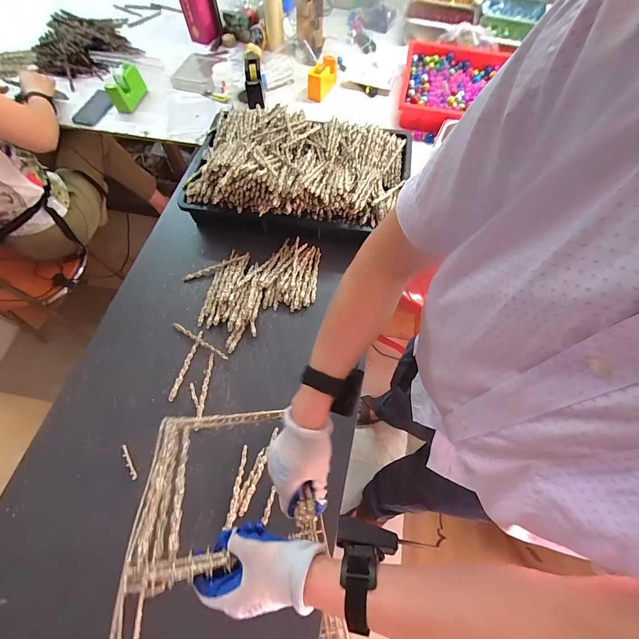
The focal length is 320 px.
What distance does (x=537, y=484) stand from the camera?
0.253 metres

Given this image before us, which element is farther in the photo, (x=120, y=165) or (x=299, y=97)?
(x=120, y=165)

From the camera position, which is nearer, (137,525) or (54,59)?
(137,525)

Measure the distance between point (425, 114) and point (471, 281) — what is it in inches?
37.87

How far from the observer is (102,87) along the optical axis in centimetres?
105.2

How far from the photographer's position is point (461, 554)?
1169 millimetres

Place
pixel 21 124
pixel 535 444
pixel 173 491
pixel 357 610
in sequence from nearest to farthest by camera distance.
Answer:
pixel 535 444, pixel 357 610, pixel 173 491, pixel 21 124

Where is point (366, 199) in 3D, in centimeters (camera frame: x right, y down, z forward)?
(11.3, -28.9, 77.8)

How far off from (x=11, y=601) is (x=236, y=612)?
1.597 feet

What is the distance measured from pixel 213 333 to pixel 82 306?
114.9 cm

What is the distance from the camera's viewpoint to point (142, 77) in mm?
1087

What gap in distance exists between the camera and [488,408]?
11.63 inches

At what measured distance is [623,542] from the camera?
18.7 centimetres

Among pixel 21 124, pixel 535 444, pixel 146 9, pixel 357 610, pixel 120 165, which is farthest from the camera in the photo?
pixel 120 165

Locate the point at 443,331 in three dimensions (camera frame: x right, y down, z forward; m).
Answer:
(0.127, 0.013, 0.332)

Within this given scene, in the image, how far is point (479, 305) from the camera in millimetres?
267

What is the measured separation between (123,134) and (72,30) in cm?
34.9

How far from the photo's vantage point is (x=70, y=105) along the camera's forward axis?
105.5cm

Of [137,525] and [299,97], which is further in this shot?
[299,97]

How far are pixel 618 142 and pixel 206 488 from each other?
67.7 centimetres

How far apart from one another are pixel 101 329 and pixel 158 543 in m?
0.490

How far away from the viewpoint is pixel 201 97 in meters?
1.117

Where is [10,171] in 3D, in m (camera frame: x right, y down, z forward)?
(-0.837, -0.400, 0.875)
